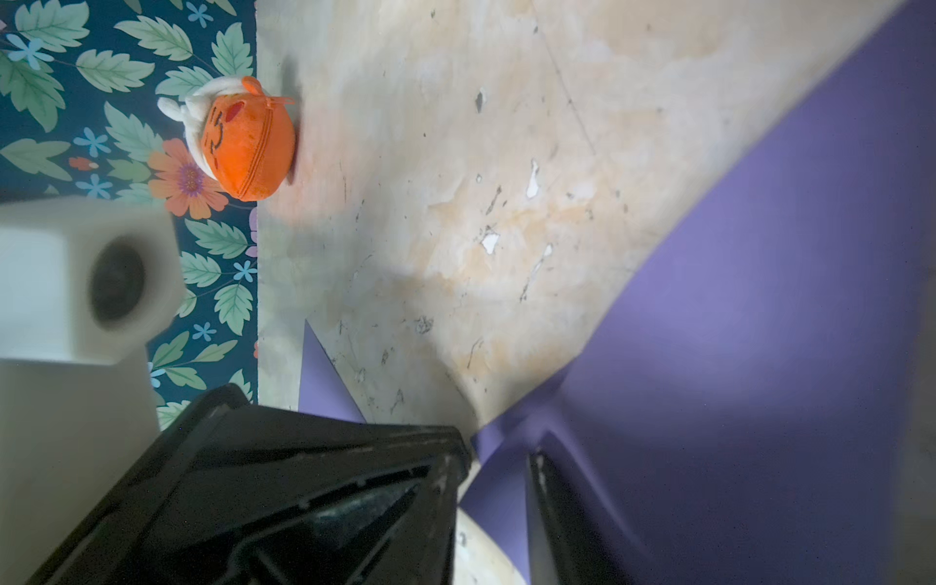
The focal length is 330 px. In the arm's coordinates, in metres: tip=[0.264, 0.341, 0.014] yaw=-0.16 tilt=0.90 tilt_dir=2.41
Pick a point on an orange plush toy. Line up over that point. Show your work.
Orange plush toy: at (238, 125)
Spot straight below the gripper: (499, 464)
Error right in the image ~ -0.225 m
Error up in the image ~ 0.152 m
Image right, in the arm's axes = (cos(yaw), sin(yaw)) = (cos(-0.16), sin(-0.16)) = (0.987, -0.159)
Image up, in the arm's axes = (-sin(yaw), cos(yaw)) = (0.159, 0.987)
Move = error right * image right + error up * image up = -0.225 * (0.987, -0.159) + 0.152 * (0.159, 0.987) = (-0.198, 0.186) m
New position = tip + move = (0.264, 0.341) + (-0.198, 0.186) = (0.066, 0.527) m
Length of the move = sqrt((-0.198)**2 + 0.186**2) = 0.272 m
Lined up already (within 0.02 m)? 0.272 >= 0.02, so no
